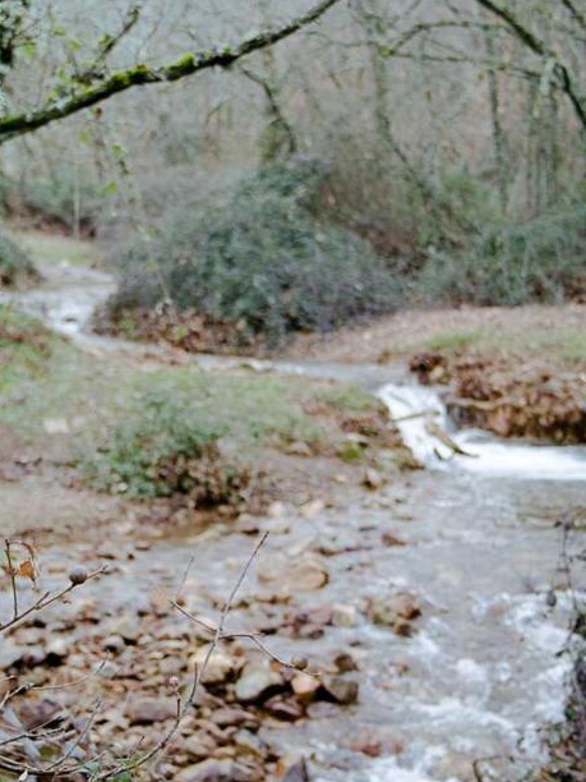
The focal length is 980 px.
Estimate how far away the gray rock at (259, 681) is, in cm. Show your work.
Edges: (234, 684), (285, 684)
Actual size ≈ 23.5 cm
Size in the image = 285 - 234 = 51 px
Distance = focal length * actual size / size in the image = 980 * 23.5 / 51 = 451.6 cm
